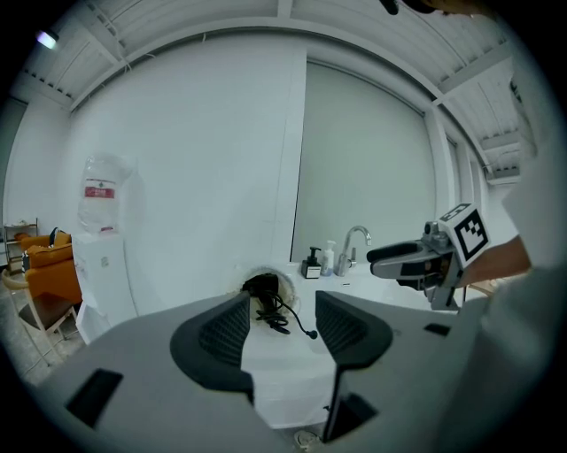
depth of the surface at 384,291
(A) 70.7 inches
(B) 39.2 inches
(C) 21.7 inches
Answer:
(C)
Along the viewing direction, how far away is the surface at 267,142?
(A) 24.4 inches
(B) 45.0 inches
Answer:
(A)
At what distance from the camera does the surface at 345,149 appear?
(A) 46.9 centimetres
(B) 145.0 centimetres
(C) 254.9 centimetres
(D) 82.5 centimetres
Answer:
(D)
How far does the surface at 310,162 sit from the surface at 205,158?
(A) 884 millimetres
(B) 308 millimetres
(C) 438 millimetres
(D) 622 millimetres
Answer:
(D)
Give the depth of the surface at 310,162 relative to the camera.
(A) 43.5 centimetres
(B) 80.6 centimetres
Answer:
(B)
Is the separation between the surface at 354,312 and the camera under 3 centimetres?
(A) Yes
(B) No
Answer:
(B)
